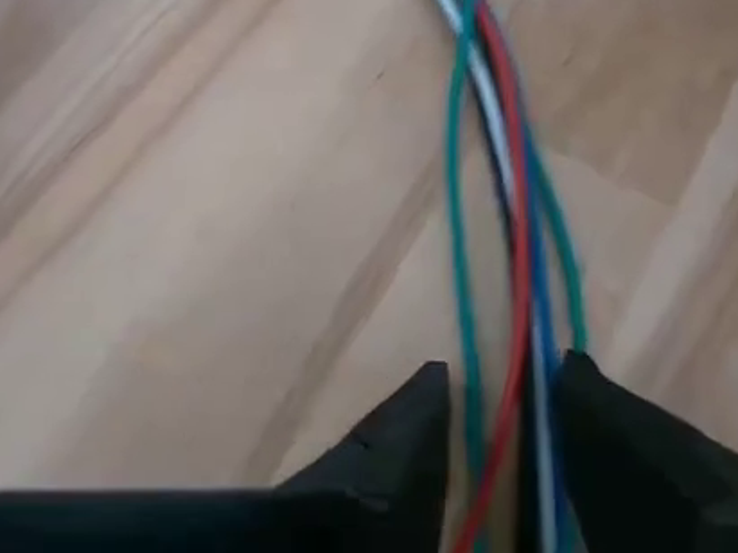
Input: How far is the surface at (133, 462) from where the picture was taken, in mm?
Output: 112 millimeters
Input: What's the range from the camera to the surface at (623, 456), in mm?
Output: 72 millimeters
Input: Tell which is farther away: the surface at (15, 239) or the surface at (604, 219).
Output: The surface at (15, 239)
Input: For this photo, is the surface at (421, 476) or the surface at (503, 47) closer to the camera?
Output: The surface at (421, 476)
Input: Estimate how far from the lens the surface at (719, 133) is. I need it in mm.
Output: 106 millimeters
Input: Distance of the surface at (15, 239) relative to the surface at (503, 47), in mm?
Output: 107 millimeters
